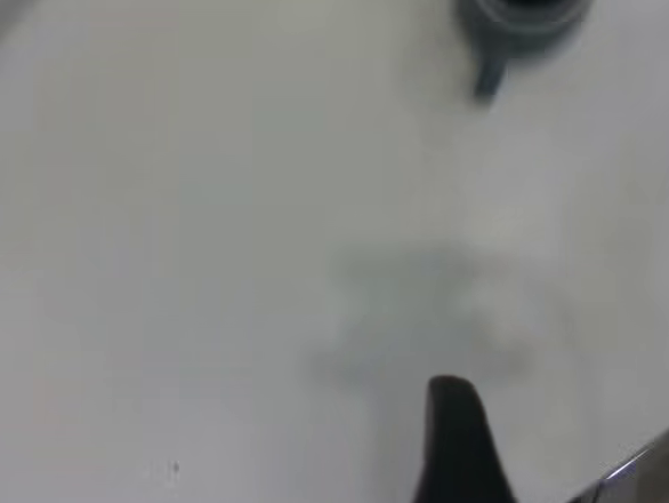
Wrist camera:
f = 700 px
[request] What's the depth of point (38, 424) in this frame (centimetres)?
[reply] Approximately 52.7 centimeters.
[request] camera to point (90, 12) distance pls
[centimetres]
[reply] Approximately 52.9 centimeters.
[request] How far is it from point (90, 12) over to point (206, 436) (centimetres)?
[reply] Approximately 32.6 centimeters.
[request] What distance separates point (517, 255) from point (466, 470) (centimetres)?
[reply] Approximately 40.6 centimeters.
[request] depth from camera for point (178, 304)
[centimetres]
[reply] Approximately 51.4 centimeters.
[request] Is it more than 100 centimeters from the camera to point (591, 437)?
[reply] No.
